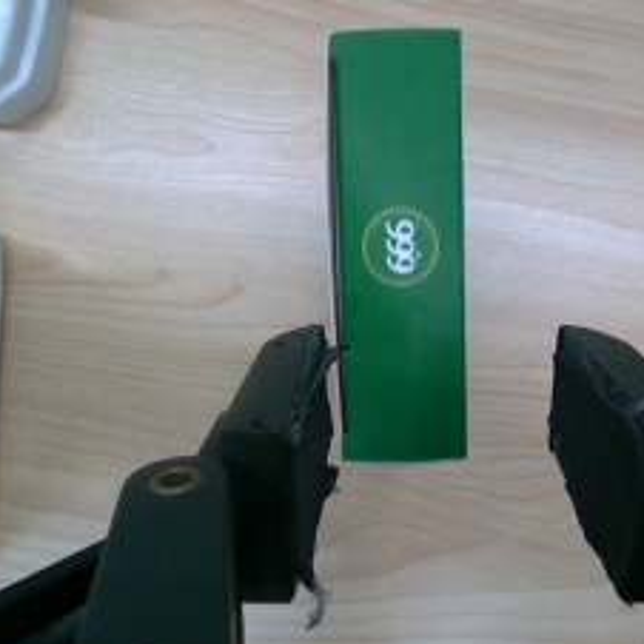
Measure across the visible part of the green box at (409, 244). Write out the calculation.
Physical size ≈ 2.7 cm
Opposite edges: (335, 246), (463, 244)
Apparent size = √((463 − 335)² + (246 − 244)²) = 128 px
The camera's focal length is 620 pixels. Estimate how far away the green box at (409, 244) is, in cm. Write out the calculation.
Depth = focal length × physical size / apparent size = 620 × 2.7 / 128 = 13.1 cm
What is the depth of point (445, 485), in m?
0.276
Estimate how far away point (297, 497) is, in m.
0.077
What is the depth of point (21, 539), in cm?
27.4
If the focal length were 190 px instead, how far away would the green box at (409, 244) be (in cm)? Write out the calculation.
Depth = focal length × physical size / apparent size = 190 × 2.7 / 128 = 4.0 cm
